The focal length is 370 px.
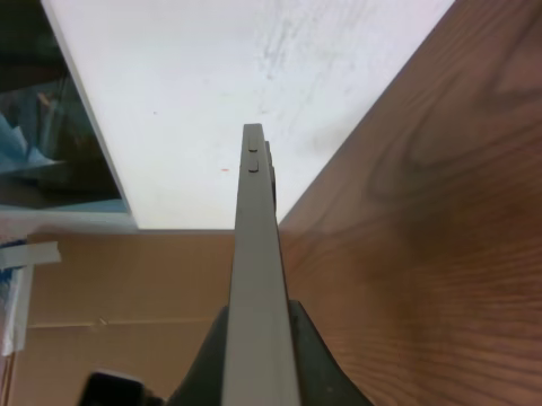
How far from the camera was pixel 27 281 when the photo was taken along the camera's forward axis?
2.609 feet

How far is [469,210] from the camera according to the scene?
0.308 meters

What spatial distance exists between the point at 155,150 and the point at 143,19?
0.835 feet

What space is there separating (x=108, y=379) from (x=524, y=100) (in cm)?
34.6

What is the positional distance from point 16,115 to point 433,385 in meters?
0.682

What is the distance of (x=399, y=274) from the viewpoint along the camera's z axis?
0.403m

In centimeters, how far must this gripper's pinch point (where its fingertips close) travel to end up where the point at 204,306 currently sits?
81.3

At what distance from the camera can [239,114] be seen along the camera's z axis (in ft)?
1.557

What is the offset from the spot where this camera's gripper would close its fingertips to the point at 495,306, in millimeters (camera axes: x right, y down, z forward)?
(173, 43, 187)

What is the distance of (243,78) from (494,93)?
0.244 m

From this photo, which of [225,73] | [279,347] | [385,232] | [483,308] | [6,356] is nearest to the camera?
[279,347]

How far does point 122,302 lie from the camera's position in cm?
82.4

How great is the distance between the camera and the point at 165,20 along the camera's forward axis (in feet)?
1.092

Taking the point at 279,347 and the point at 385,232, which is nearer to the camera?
the point at 279,347

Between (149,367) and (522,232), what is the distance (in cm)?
76.4

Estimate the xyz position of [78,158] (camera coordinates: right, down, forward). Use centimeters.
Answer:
(-38.6, -9.0, 71.1)

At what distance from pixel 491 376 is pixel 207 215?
0.656 m

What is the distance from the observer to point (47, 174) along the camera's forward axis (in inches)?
30.27

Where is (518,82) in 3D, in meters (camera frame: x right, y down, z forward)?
(0.174, -0.085, 0.265)

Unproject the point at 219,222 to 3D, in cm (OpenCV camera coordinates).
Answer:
(-12.7, 4.8, 89.6)

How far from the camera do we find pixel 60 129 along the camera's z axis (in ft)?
2.011

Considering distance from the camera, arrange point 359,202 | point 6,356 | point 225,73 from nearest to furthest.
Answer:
point 225,73 → point 359,202 → point 6,356

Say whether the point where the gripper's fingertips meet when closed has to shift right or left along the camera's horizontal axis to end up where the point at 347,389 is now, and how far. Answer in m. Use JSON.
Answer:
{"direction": "right", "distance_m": 0.018}

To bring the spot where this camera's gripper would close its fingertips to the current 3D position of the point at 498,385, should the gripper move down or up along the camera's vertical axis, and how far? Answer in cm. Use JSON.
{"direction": "down", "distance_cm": 10.0}

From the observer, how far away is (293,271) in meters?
0.793

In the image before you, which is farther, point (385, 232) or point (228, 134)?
point (228, 134)

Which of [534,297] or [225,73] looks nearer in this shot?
[534,297]
